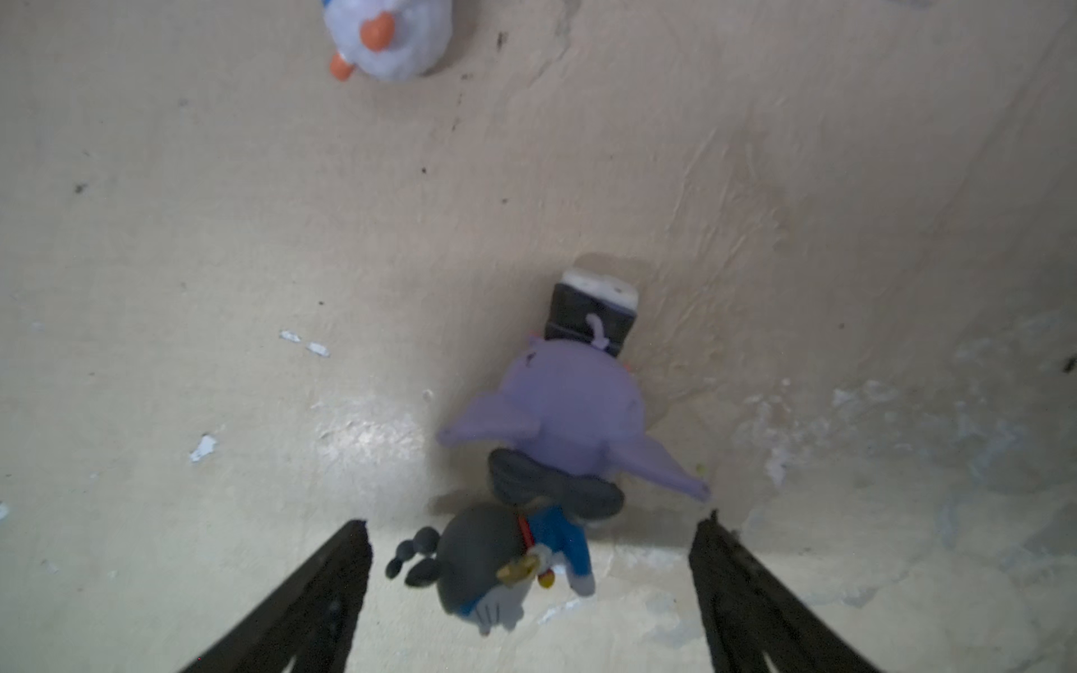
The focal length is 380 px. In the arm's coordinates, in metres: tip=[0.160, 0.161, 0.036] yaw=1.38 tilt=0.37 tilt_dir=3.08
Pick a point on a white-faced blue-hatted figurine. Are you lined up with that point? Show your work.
White-faced blue-hatted figurine: pixel (499, 548)
Going straight down, the gripper lands at: (528, 546)
Error right in the picture ≈ -0.008 m
Error up in the picture ≈ -0.005 m
Picture right, in the arm's axes = (cos(yaw), sin(yaw)) = (cos(1.38), sin(1.38)) = (0.190, 0.982)
Picture up, in the arm's axes = (-sin(yaw), cos(yaw)) = (-0.982, 0.190)
Move = error right × picture right + error up × picture up = -0.008 × (0.190, 0.982) + (-0.005) × (-0.982, 0.190) = (0.003, -0.009) m
Target = tip + move = (0.160, 0.161) + (0.003, -0.009) = (0.163, 0.152) m
Distance to move = √(0.003² + (-0.009)²) = 0.009 m
Lined up (within 0.02 m)? 0.009 < 0.02, so yes
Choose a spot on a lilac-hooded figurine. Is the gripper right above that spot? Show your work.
Lilac-hooded figurine: pixel (562, 410)
Going straight down, the gripper lands at: (528, 546)
Error right in the picture ≈ 0.007 m
Error up in the picture ≈ 0.035 m
Picture right, in the arm's axes = (cos(yaw), sin(yaw)) = (cos(1.38), sin(1.38)) = (0.190, 0.982)
Picture up, in the arm's axes = (-sin(yaw), cos(yaw)) = (-0.982, 0.190)
Move = error right × picture right + error up × picture up = 0.007 × (0.190, 0.982) + 0.035 × (-0.982, 0.190) = (-0.033, 0.014) m
Target = tip + move = (0.160, 0.161) + (-0.033, 0.014) = (0.127, 0.175) m
Distance to move = √((-0.033)² + 0.014²) = 0.036 m
Lined up (within 0.02 m)? 0.036 ≥ 0.02, so no
